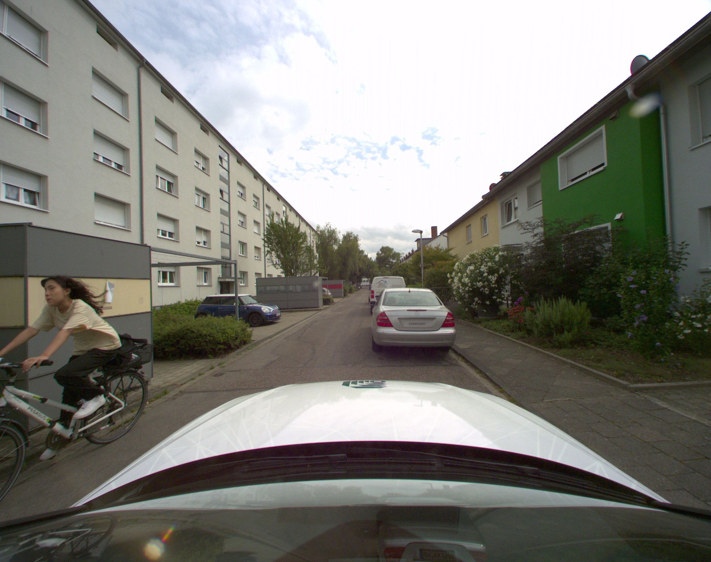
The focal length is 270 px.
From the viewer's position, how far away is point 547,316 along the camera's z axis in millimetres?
5518

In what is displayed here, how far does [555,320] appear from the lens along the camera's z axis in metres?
5.46

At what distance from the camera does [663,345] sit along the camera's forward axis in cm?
494

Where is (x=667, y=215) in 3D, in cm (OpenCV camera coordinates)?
(714, -147, 619)

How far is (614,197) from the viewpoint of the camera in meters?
7.05

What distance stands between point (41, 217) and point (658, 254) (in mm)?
18226

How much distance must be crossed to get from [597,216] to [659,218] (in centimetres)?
140

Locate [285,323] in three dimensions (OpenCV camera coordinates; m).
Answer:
(-3.34, 1.95, 11.78)

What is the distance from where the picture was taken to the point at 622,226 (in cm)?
687

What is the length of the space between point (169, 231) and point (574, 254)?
19.9 meters

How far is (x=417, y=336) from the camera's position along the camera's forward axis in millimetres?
5180

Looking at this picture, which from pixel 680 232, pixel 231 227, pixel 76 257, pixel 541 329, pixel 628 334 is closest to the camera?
pixel 76 257

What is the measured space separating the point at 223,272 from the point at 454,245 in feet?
65.8

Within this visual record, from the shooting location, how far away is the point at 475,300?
8970 millimetres

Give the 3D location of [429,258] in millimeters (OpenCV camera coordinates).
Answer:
(4976, -1501, 19132)

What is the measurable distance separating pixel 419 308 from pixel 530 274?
4169 mm

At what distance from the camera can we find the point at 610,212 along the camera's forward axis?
7.19 m

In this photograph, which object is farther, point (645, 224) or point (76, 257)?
point (645, 224)

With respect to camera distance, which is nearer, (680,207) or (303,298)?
(680,207)

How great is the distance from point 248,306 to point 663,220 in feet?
43.9

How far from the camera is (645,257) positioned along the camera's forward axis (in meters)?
5.38

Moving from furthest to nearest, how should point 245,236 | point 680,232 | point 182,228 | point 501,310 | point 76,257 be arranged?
1. point 245,236
2. point 182,228
3. point 501,310
4. point 680,232
5. point 76,257

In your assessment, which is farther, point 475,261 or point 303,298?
point 303,298
